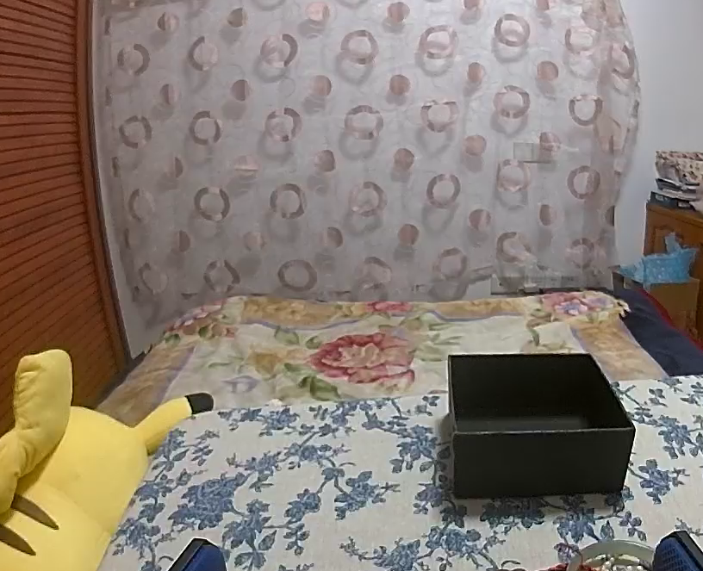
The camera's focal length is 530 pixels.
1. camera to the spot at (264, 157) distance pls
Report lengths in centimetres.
215 cm
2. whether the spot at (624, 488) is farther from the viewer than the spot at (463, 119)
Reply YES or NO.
NO
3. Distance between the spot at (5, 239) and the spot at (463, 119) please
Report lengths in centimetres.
177 cm
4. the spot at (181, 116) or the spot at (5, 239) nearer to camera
The spot at (5, 239)
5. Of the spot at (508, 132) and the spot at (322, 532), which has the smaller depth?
The spot at (322, 532)
